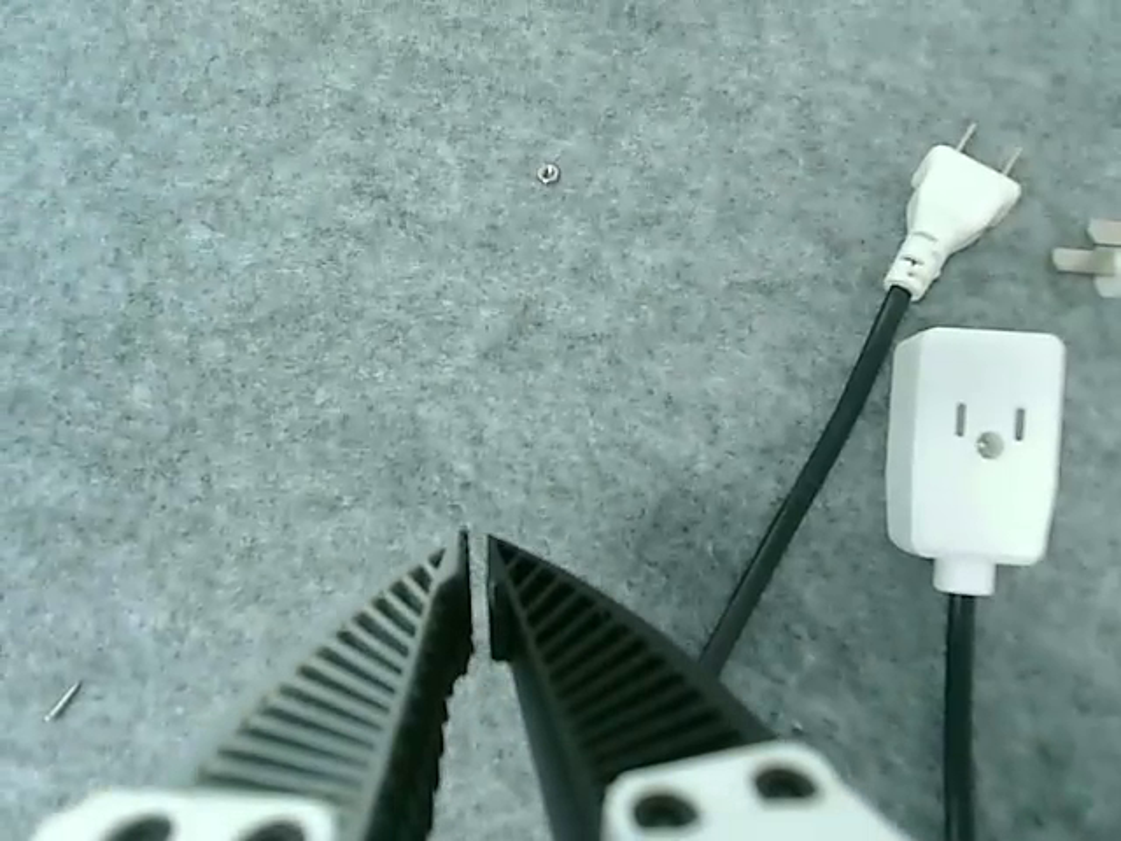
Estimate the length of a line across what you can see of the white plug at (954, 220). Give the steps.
Actual size ≈ 1.9 cm
Edges: (913, 193), (980, 238)
Size in pixels = √((980 - 913)² + (238 - 193)²) = 81 px
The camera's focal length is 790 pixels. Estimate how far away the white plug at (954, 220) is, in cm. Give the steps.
Distance from the camera = focal length · actual size / size in pixels = 790 · 1.9 / 81 = 18.5 cm
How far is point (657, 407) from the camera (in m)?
0.193
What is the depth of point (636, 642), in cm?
10.0
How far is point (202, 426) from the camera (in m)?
0.197
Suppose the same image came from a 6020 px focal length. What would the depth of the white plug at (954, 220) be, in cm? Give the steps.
Distance from the camera = focal length · actual size / size in pixels = 6020 · 1.9 / 81 = 141.2 cm
